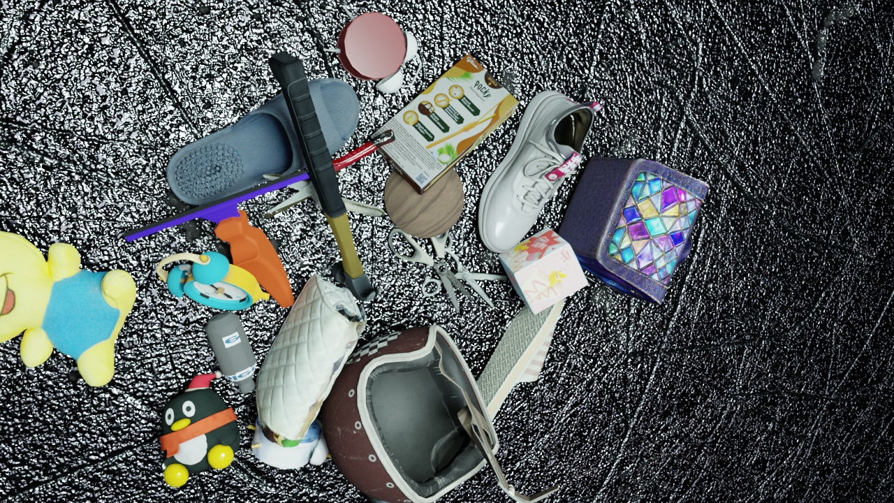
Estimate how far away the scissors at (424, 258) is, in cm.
94.6
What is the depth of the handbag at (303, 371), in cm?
82.9
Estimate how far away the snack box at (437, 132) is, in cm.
89.2
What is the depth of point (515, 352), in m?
0.965
